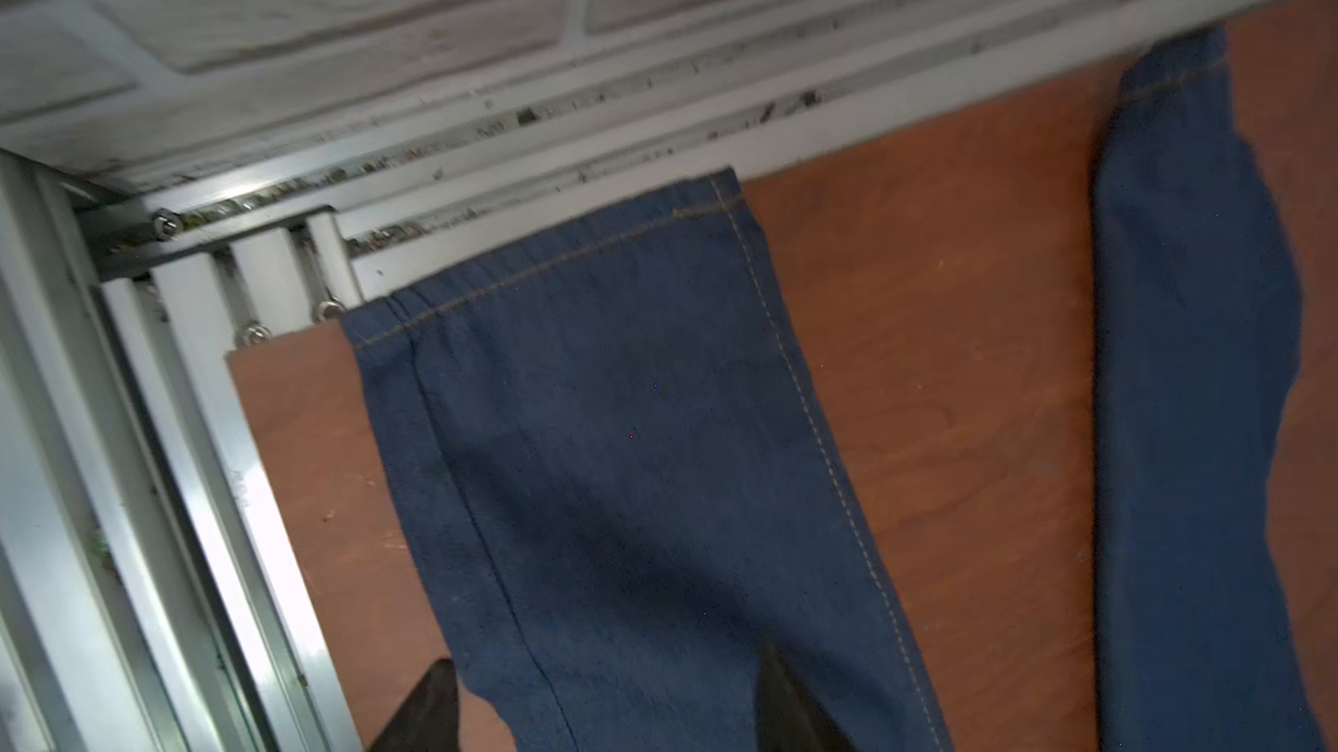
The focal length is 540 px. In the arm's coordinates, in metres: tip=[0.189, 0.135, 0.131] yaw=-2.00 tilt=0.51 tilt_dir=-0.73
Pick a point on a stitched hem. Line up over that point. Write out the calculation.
Stitched hem: pixel (712, 208)
Spot straight below the gripper: (556, 518)
Error right in the picture ≈ 0.065 m
Error up in the picture ≈ 0.117 m
Picture right, in the arm's axes = (cos(yaw), sin(yaw)) = (cos(-2.00), sin(-2.00)) = (-0.416, -0.909)
Picture up, in the arm's axes = (-sin(yaw), cos(yaw)) = (0.909, -0.416)
Move = error right * picture right + error up * picture up = 0.065 * (-0.416, -0.909) + 0.117 * (0.909, -0.416) = (0.079, -0.108) m
New position = tip + move = (0.189, 0.135) + (0.079, -0.108) = (0.268, 0.027) m
Length of the move = sqrt(0.079^2 + (-0.108)^2) = 0.134 m
Lined up before moving (within 0.02 m)? 0.134 >= 0.02, so no
